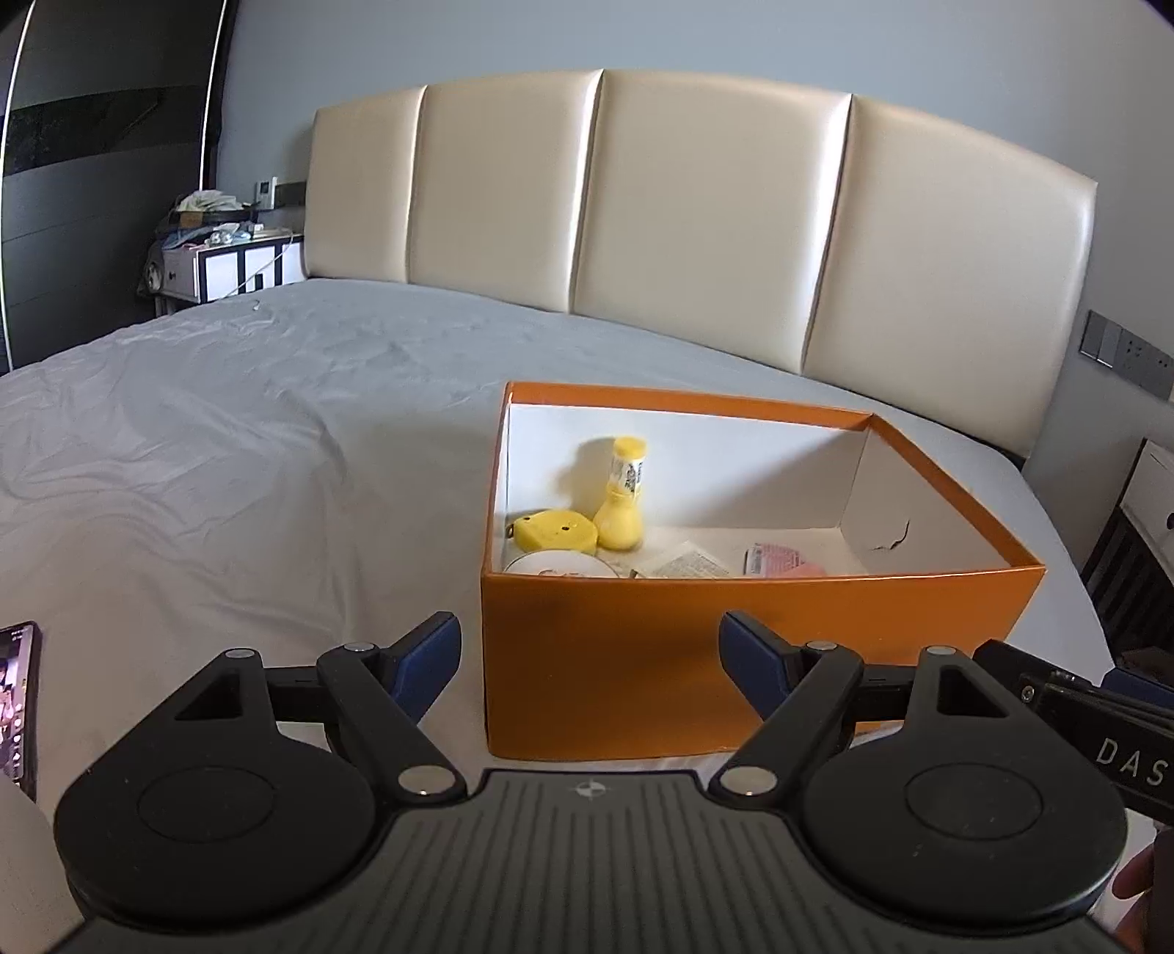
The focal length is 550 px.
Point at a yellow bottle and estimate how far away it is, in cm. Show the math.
Pixel: (621, 525)
Opposite edges: (617, 550), (621, 437)
Size in pixels = √((621 − 617)² + (550 − 437)²) = 113 px
Physical size ≈ 8.4 cm
Depth = focal length × physical size ÷ size in pixels = 550 × 8.4 ÷ 113 = 40.9 cm
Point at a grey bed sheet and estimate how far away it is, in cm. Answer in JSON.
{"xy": [266, 472], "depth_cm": 44.3}
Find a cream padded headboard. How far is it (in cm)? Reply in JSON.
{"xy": [899, 256], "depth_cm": 73.3}
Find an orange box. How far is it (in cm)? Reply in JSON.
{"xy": [593, 667], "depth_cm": 21.5}
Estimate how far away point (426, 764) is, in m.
0.064
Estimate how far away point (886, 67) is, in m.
0.655
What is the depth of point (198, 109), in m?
1.338
